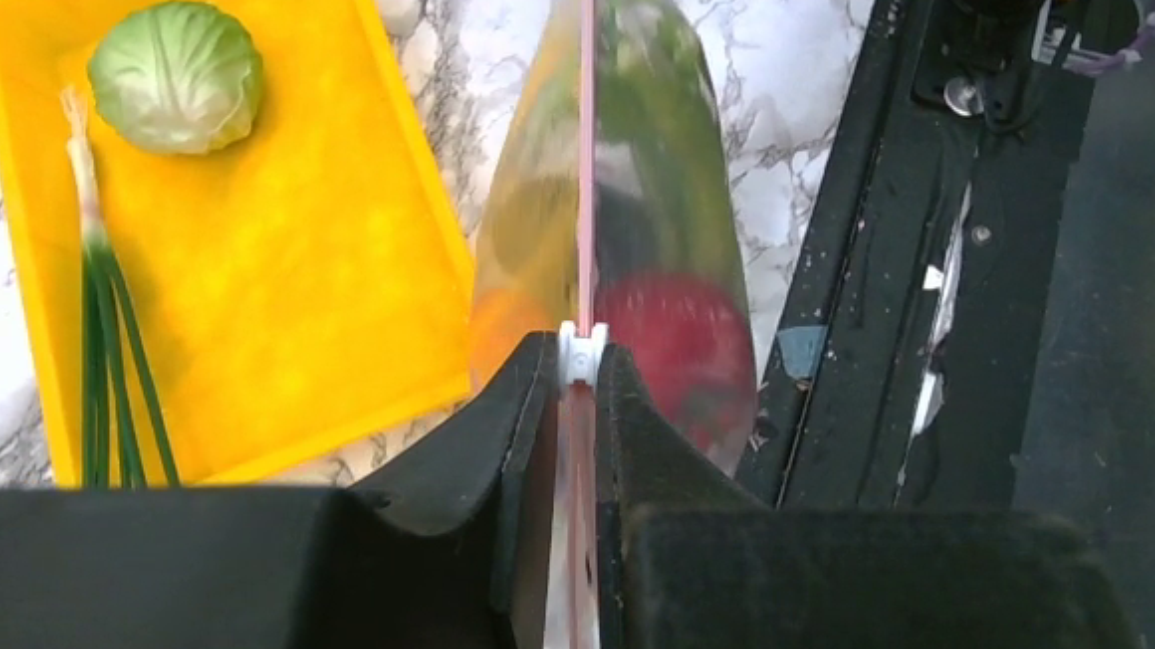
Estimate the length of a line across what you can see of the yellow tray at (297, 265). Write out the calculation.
Real size ≈ 24.5 cm
Edges: (18, 271), (420, 129)
Size in pixels = sqrt((420 - 18)^2 + (271 - 129)^2) = 426 px
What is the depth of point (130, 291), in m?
0.50
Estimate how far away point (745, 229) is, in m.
0.50
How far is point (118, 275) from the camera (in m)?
0.48
